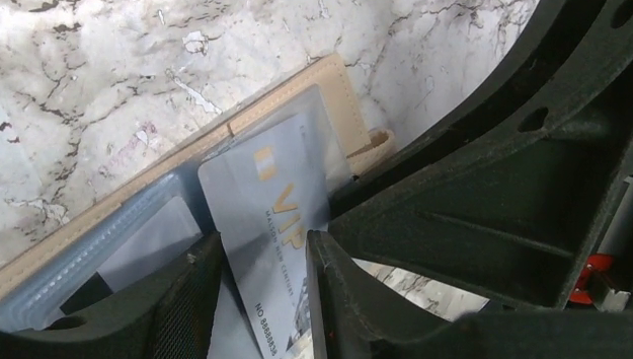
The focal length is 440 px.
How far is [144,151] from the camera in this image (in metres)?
0.134

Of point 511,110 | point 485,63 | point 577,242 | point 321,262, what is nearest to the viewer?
point 321,262

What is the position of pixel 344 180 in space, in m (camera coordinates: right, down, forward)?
(0.012, 0.000, 0.187)

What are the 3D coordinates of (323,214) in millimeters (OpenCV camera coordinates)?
(3, 14, 181)

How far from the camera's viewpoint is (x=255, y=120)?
6.24 inches

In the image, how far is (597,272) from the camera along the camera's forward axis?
0.146m

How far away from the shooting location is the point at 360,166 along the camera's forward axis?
19.0 cm

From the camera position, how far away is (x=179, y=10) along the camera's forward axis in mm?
135

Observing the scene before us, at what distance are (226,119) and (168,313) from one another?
85mm

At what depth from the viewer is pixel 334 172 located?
18.4cm

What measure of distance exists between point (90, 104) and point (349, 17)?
111 millimetres

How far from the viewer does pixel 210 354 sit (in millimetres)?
151

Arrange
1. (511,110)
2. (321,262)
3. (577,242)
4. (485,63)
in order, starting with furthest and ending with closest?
(485,63) > (511,110) > (577,242) > (321,262)

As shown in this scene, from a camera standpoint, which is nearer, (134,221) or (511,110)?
(134,221)

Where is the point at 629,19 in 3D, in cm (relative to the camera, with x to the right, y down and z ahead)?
(8.0, -4.1, 11.9)

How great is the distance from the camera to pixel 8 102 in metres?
0.108

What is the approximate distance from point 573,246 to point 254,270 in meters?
0.104

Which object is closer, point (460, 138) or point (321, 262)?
point (321, 262)

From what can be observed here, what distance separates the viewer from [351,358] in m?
0.065

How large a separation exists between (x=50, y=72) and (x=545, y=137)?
5.50 inches

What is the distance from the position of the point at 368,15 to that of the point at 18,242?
15.7cm

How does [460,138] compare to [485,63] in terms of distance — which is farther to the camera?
[485,63]
